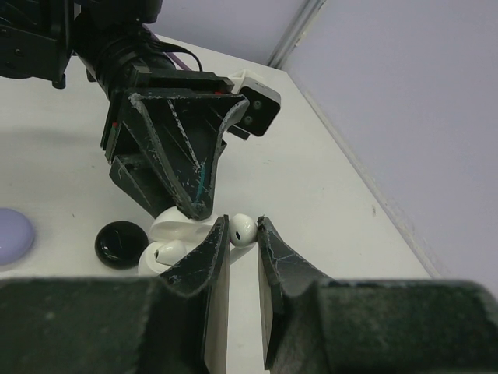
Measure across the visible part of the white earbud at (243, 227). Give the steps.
Physical size: about 1.5 cm
Opposite edges: (243, 214), (243, 246)
Size in the image = 246 - 214 = 32 px
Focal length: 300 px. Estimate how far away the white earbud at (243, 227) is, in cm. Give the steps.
Distance from the camera = focal length * physical size / size in the image = 300 * 1.5 / 32 = 14.1 cm
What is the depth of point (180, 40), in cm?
68.1
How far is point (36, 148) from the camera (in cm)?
31.9
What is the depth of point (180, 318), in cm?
4.6
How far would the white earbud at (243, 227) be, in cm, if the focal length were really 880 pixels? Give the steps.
Distance from the camera = focal length * physical size / size in the image = 880 * 1.5 / 32 = 41.2 cm
